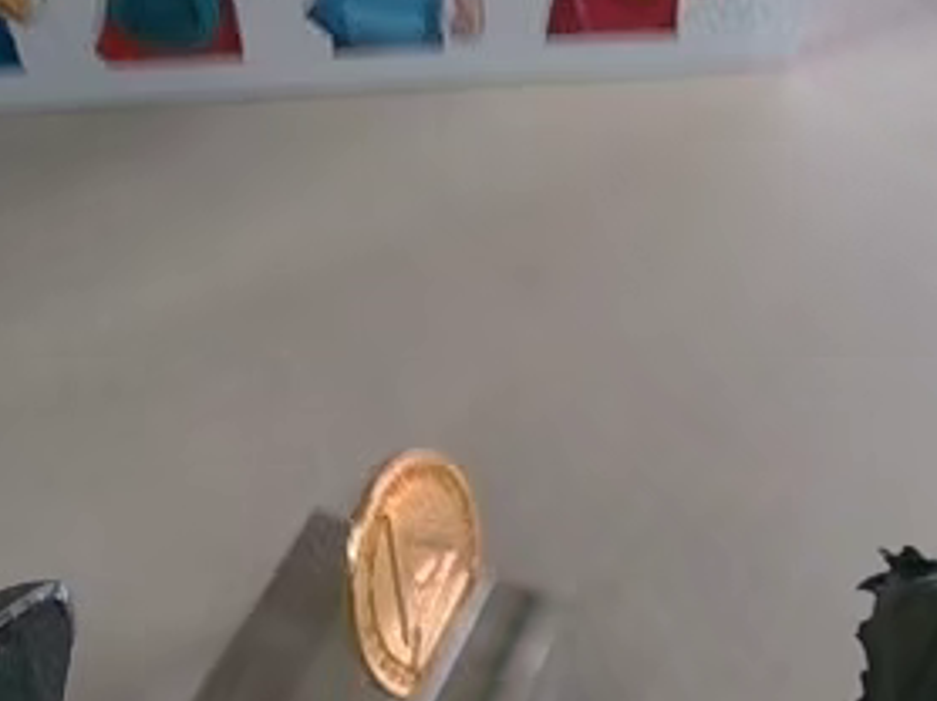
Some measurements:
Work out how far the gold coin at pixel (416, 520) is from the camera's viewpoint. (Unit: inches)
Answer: 5.1in
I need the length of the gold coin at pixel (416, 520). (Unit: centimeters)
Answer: 2.3cm
